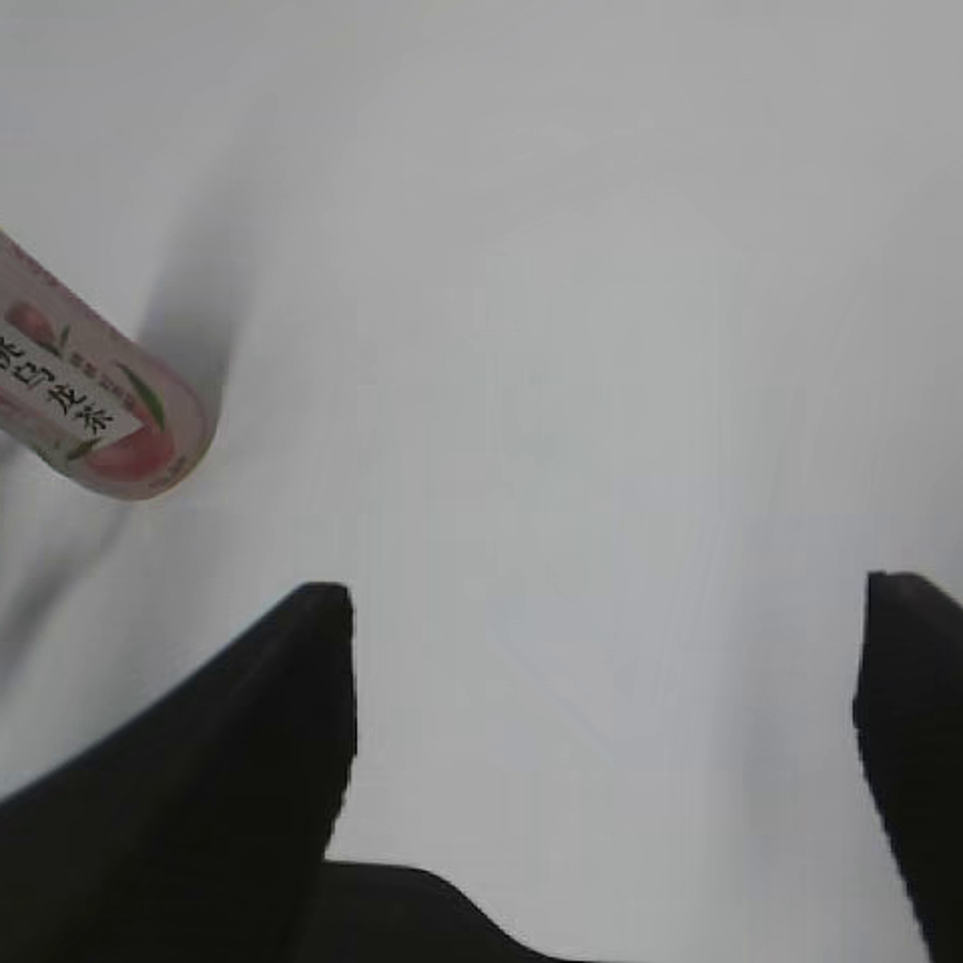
- the bottle at pixel x=63, y=382 lateral displacement (inches; use signs: + is right): -8.0
- the bottle at pixel x=63, y=382 distance along gripper axis (inches): 10.2
